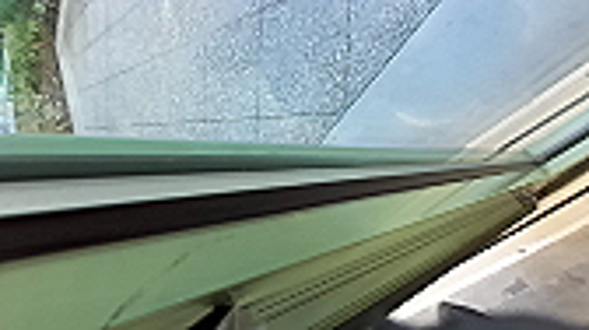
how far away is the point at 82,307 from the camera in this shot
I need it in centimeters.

14.4

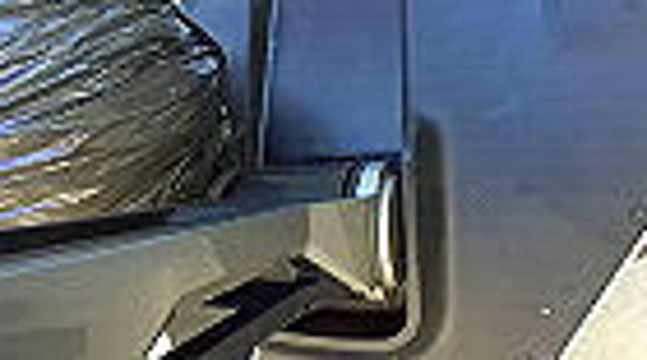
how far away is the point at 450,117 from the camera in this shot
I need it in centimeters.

39.2

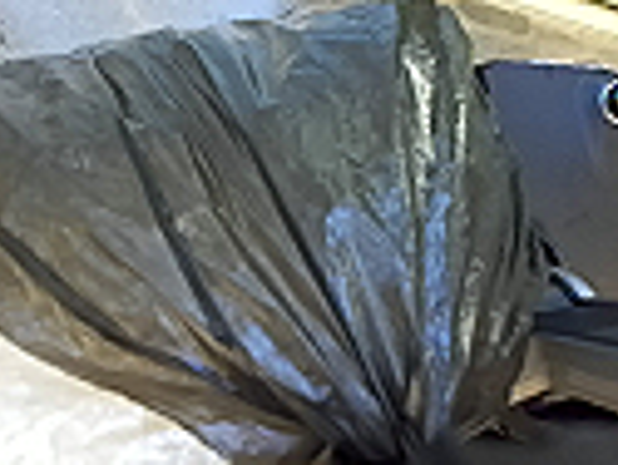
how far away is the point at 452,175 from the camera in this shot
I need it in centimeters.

14.8

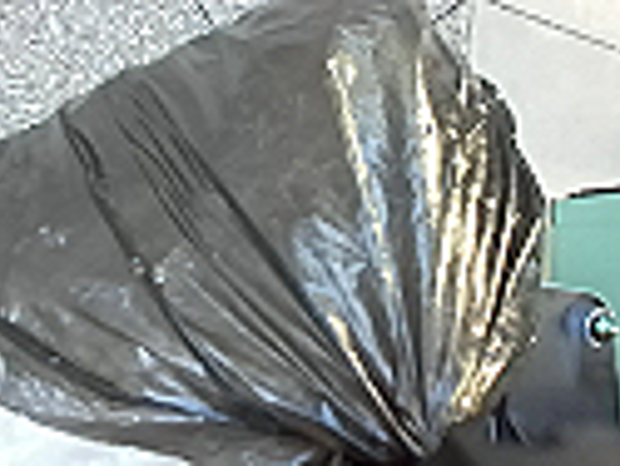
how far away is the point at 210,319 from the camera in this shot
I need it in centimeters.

13.6

